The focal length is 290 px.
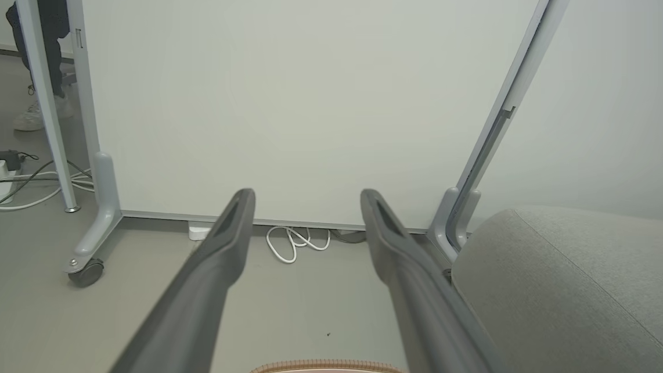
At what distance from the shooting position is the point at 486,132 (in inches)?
30.93

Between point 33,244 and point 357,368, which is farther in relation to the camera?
point 33,244

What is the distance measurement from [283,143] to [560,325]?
62.1cm

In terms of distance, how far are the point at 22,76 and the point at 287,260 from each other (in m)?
2.214

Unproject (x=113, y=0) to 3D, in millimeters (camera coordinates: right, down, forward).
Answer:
(-413, -354, 487)

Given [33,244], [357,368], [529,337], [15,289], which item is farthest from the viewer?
[33,244]

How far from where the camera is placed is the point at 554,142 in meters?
0.832

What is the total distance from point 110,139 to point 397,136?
27.30 inches

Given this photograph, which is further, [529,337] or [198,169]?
[198,169]

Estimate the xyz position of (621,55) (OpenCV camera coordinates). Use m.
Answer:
(0.756, -0.340, 0.717)

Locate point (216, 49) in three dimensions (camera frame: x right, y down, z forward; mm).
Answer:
(-239, -286, 563)

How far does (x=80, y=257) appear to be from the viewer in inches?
22.67

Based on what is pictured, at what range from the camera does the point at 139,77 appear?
56.2 centimetres

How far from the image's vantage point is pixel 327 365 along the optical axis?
1.377 feet

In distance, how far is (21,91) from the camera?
4.646 feet

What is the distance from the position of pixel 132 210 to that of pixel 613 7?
1302 millimetres

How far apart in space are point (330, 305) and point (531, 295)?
0.412 metres

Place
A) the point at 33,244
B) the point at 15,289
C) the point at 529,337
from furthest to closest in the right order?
the point at 33,244, the point at 15,289, the point at 529,337

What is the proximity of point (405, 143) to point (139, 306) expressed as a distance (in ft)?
2.404

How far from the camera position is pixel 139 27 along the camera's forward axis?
517 millimetres

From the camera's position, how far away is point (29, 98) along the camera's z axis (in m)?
1.358

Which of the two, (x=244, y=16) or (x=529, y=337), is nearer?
(x=529, y=337)

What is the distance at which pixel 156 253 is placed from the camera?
71.1 cm
